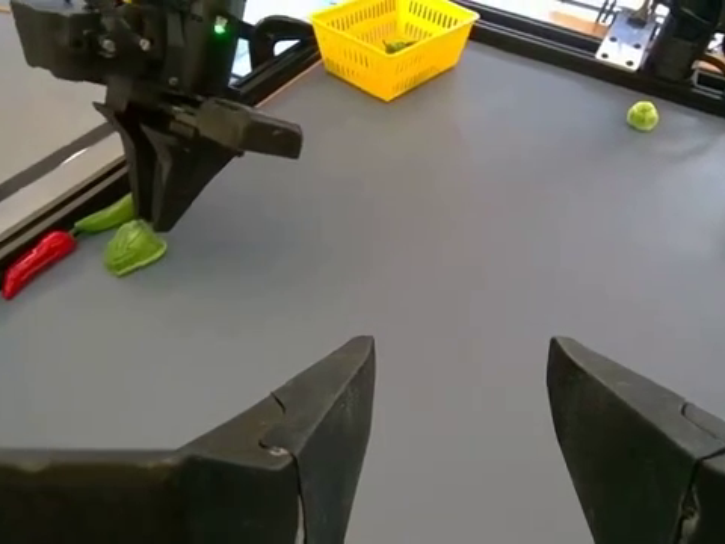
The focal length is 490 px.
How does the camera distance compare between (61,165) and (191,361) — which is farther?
(61,165)

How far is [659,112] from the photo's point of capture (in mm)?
505

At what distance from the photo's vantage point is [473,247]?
367 mm

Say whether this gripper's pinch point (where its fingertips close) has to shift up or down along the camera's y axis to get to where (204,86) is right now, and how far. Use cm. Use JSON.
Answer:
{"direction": "up", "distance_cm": 13.3}

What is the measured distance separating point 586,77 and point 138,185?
0.486 meters

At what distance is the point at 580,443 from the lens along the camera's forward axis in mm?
82

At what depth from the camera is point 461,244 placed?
1.211 ft

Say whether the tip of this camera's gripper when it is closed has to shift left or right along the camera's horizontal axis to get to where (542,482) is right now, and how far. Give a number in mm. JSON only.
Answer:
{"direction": "right", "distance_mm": 76}

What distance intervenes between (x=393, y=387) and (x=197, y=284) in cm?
15.0

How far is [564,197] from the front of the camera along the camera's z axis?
40.8 cm

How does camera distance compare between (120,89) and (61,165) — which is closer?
(120,89)

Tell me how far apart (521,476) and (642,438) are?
0.718 feet

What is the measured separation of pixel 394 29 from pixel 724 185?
39.5 centimetres

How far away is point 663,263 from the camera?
36.0 cm

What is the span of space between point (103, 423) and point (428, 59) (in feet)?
1.384

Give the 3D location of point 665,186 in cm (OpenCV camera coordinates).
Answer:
(27.8, -7.9, 42.2)

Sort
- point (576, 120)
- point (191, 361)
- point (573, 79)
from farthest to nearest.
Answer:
1. point (573, 79)
2. point (576, 120)
3. point (191, 361)

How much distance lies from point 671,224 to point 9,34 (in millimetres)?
2781

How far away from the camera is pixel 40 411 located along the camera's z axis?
282 mm

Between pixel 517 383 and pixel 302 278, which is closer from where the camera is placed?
pixel 517 383

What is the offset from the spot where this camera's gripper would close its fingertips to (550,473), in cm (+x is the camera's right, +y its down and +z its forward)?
(8.2, 9.1, 15.0)

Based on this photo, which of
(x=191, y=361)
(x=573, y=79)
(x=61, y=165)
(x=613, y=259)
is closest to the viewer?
(x=191, y=361)

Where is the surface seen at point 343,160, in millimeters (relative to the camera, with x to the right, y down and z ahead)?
(-15, -97, 432)

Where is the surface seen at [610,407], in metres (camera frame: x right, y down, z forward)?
(0.038, 0.021, 0.071)

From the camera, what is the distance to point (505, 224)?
384 millimetres

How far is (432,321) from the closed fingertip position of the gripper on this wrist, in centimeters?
21.7

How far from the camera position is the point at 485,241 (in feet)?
1.220
